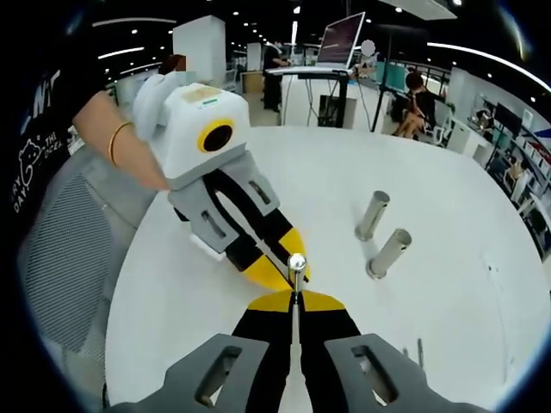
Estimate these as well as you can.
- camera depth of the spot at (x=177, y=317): 0.136 metres
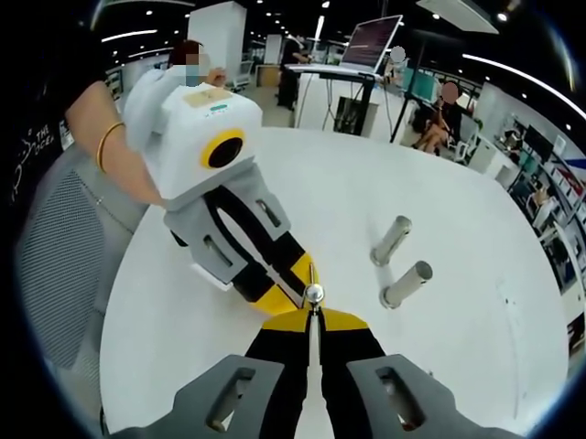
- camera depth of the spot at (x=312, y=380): 0.123 metres
